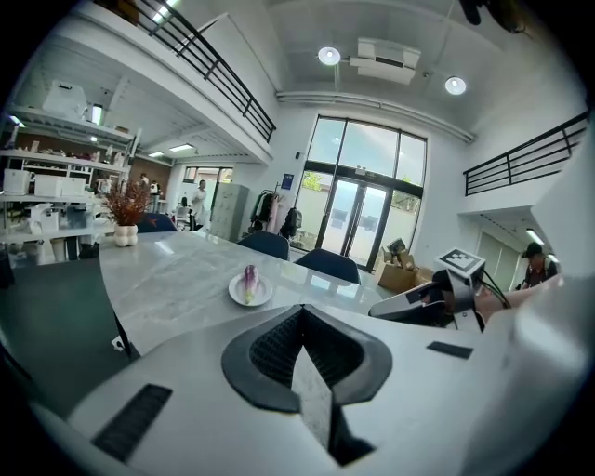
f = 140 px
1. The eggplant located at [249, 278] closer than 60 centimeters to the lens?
yes
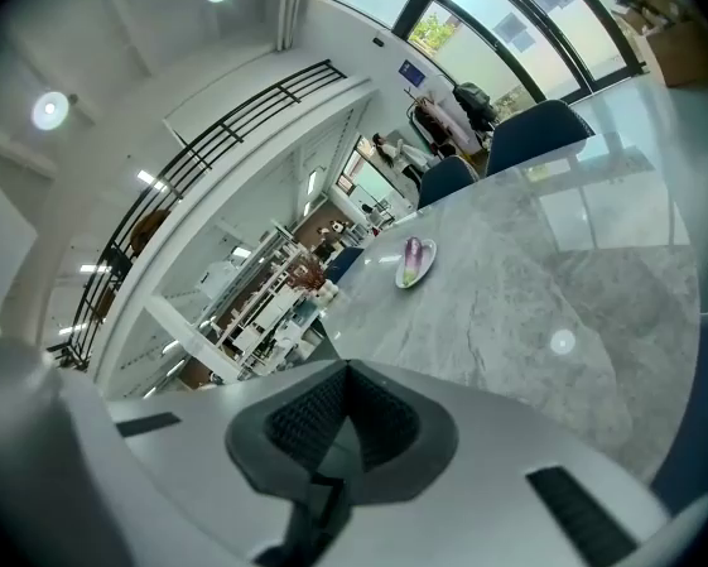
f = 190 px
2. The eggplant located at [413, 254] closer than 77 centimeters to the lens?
yes
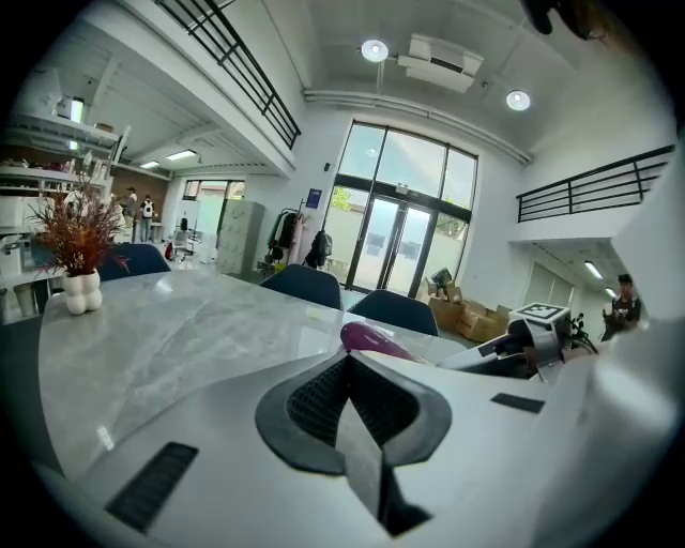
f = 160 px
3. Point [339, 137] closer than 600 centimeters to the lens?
yes
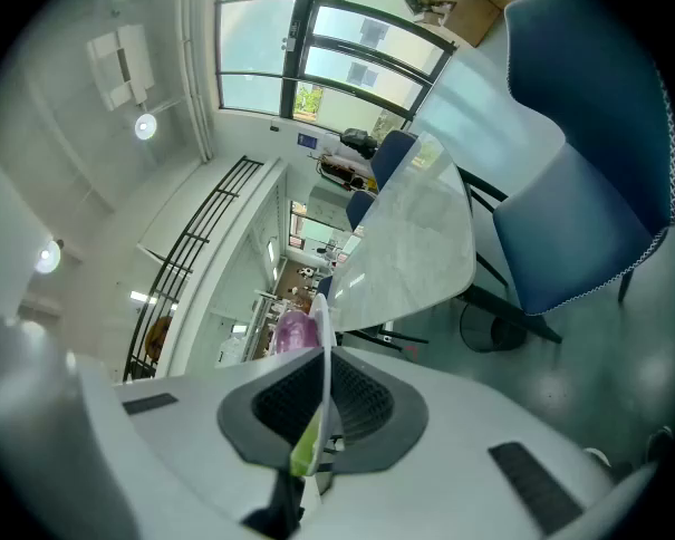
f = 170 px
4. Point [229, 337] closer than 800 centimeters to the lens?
yes
